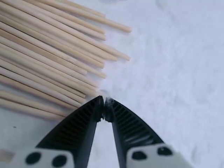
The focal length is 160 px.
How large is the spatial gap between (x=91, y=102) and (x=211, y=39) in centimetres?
18.3

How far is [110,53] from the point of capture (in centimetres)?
17.3

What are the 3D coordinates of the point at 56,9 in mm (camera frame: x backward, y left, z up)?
(-162, 61, 76)

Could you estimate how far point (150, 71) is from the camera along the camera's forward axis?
18.2 centimetres

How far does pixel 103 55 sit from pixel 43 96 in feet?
0.23

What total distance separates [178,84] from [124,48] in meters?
0.08

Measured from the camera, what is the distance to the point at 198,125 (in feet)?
0.61

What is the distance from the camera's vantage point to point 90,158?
15.3 cm

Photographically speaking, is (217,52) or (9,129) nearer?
(9,129)

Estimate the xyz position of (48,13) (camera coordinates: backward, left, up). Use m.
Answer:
(-0.159, 0.067, 0.071)

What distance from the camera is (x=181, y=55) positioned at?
195 mm

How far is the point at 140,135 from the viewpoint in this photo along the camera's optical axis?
9.2cm

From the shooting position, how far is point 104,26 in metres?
0.17

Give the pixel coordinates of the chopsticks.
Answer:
(52,67)

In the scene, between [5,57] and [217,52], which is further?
[217,52]

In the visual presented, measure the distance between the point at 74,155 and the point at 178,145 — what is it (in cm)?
13.7

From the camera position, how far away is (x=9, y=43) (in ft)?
0.48
